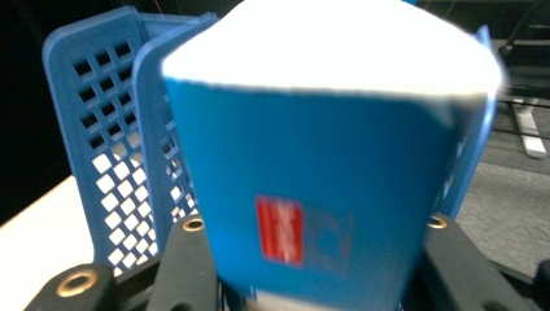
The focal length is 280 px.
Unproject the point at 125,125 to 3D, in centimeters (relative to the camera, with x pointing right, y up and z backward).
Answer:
(-13.0, 2.6, -24.4)

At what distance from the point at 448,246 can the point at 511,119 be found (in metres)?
1.923

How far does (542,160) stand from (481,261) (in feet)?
5.637

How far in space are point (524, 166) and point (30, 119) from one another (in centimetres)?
208.9

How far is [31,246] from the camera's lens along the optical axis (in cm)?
40.1

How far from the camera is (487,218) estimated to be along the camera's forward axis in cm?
109.1

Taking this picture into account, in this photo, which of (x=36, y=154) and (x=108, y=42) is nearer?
(x=108, y=42)

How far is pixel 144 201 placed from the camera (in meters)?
0.292

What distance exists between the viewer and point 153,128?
0.174m

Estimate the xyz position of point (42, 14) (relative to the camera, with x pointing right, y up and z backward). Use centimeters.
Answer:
(-84.4, 51.0, -101.8)

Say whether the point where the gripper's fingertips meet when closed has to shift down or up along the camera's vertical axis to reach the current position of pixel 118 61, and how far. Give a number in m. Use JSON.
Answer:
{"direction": "up", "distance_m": 0.081}

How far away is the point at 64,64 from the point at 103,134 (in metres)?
0.060

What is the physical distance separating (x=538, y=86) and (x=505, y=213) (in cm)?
48.9

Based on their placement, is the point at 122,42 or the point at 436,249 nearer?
the point at 436,249

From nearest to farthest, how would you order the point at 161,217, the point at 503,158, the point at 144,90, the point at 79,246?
the point at 144,90
the point at 161,217
the point at 79,246
the point at 503,158

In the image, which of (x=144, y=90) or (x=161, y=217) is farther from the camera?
(x=161, y=217)

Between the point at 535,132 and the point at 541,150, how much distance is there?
0.397 feet

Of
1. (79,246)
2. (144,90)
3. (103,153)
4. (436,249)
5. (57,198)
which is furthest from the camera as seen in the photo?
(57,198)

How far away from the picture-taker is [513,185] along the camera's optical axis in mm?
1199

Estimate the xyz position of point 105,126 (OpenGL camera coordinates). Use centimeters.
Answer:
(-13.9, 2.4, -23.1)

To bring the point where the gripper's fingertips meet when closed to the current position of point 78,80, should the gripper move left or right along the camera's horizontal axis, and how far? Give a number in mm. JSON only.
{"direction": "left", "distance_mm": 150}

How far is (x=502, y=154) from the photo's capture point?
1344 mm

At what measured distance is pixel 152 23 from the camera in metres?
0.226

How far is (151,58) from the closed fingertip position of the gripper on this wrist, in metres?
0.108

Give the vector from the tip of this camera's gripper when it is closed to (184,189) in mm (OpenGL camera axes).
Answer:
(-77, -20, -103)

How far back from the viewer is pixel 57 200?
46.7 centimetres

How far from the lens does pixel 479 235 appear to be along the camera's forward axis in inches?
40.99
